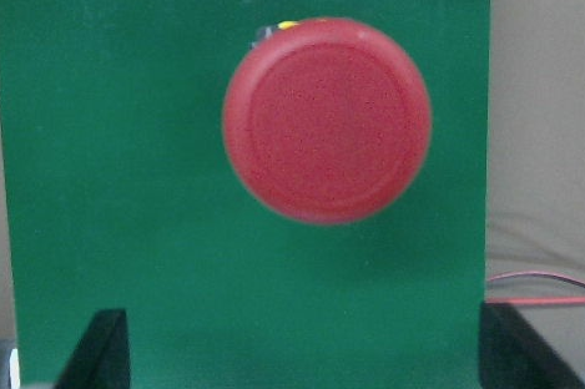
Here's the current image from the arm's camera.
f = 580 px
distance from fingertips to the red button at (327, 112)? Approximately 2.3 inches.
